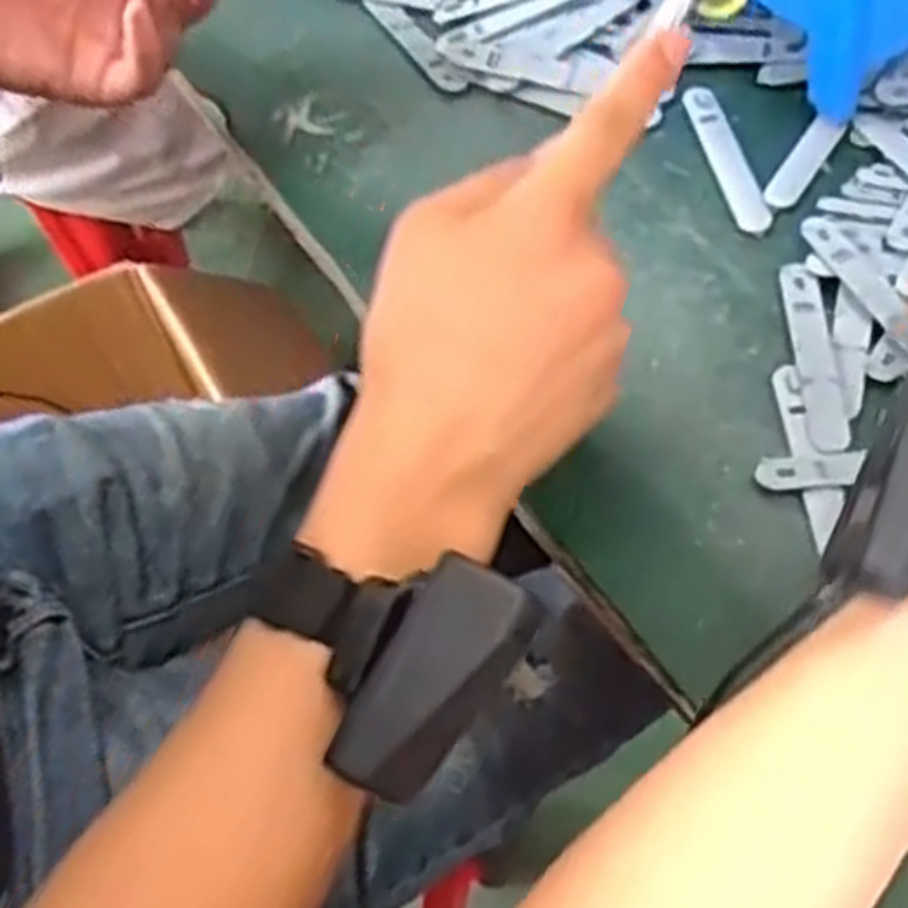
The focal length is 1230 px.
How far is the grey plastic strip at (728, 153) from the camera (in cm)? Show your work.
Opposite edges: (692, 87), (761, 235)
Real size ≈ 7.4 cm
Size in pixels = √((761 − 692)² + (235 − 87)²) = 163 px
Depth = focal length × real size ÷ size in pixels = 1230 × 7.4 ÷ 163 = 55.8 cm
